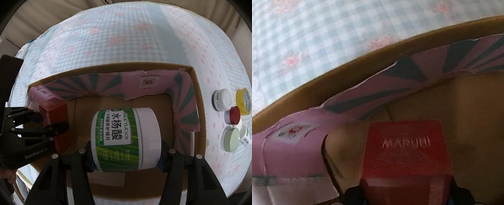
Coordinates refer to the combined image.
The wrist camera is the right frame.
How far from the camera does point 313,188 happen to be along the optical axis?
124 mm

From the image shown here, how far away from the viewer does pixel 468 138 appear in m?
0.15

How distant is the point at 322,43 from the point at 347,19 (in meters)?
0.04

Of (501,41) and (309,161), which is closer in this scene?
(501,41)

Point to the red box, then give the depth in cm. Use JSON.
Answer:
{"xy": [408, 179], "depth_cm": 7.6}

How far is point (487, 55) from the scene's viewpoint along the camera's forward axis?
0.333 ft

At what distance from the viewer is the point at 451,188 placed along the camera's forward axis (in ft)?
0.28

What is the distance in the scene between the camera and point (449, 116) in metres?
0.15

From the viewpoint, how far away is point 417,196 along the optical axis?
0.265 feet

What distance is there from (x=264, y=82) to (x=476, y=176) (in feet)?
0.83

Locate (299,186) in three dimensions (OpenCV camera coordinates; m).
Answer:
(-0.059, 0.057, 0.113)

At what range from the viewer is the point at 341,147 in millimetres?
164

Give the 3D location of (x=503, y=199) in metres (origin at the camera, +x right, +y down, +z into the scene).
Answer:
(0.129, 0.100, 0.139)

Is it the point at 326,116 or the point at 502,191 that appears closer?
the point at 326,116

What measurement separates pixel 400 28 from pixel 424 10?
3.4 centimetres

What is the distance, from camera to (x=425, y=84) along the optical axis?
0.14 meters

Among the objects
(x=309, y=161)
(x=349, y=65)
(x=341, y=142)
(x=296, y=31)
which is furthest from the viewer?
(x=296, y=31)

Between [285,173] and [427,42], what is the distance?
117 millimetres
